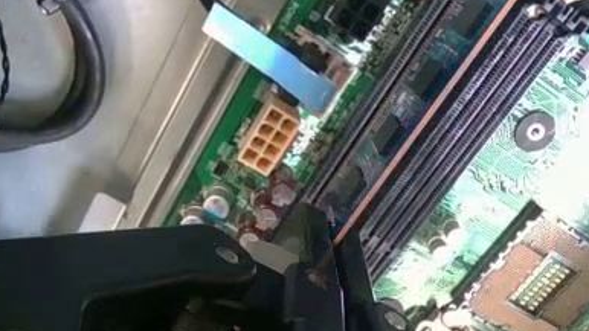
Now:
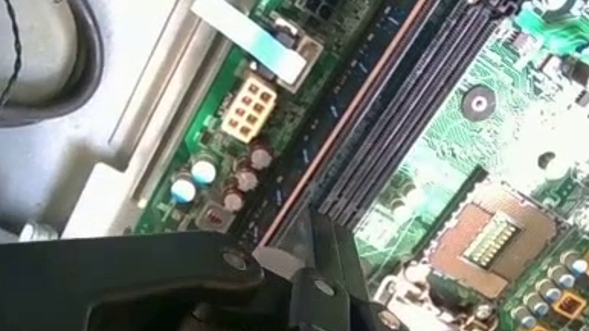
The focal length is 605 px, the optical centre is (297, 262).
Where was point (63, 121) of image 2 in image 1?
[60, 145]
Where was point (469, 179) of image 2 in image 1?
[519, 215]
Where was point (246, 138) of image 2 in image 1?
[265, 170]
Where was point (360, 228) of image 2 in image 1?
[393, 268]
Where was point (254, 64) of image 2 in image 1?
[274, 88]
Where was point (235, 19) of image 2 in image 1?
[252, 37]
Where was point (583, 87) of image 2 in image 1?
out of view
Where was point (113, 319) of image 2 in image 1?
on the gripper
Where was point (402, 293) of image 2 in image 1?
out of view
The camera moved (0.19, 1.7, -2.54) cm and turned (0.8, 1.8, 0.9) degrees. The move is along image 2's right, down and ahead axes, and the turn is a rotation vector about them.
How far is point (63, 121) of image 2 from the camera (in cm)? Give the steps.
In image 1: (60, 145)
Lens distortion: small
Corrected for the turn = (60, 145) rotated by (-0.8, -1.8, -0.9) degrees = (37, 156)
Parallax in y = 156 - 121 = 35 px
Pixels from centre = 156 - 262 = -106 px
Depth = (focal length * move down - pixels from centre * move ahead) / parallax = (605 * 1.7 - (-106) * (-2.54)) / 35 = (1028.5 - 269.24) / 35 = 759.26 / 35 = 21.7 cm
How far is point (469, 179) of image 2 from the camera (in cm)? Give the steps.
In image 1: (519, 215)
Lens distortion: small
Corrected for the turn = (519, 215) rotated by (-0.8, -1.8, -0.9) degrees = (497, 221)
Parallax in y = 221 - 179 = 42 px
Pixels from centre = 221 - 262 = -41 px
Depth = (focal length * move down - pixels from centre * move ahead) / parallax = (605 * 1.7 - (-41) * (-2.54)) / 42 = (1028.5 - 104.14) / 42 = 924.36 / 42 = 22.0 cm
